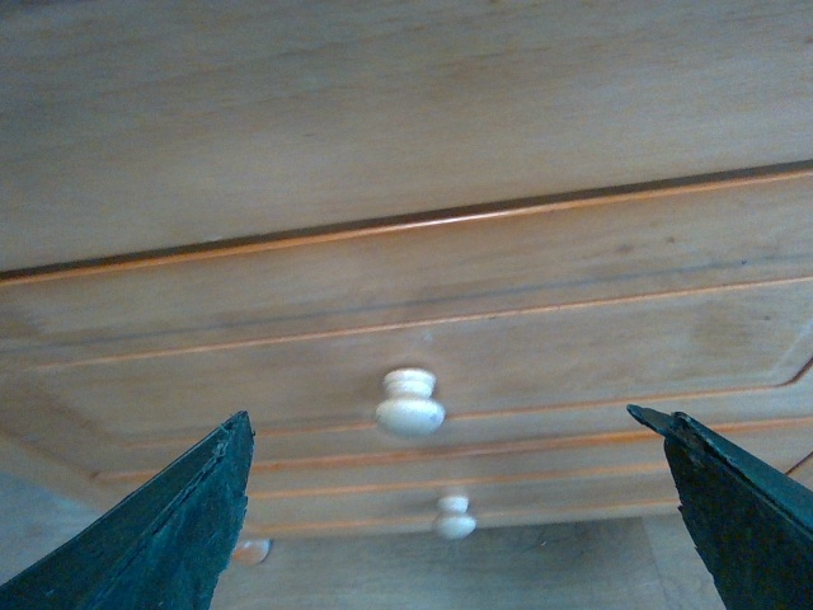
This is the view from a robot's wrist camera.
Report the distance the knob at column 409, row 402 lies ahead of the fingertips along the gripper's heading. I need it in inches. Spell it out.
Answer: Two inches.
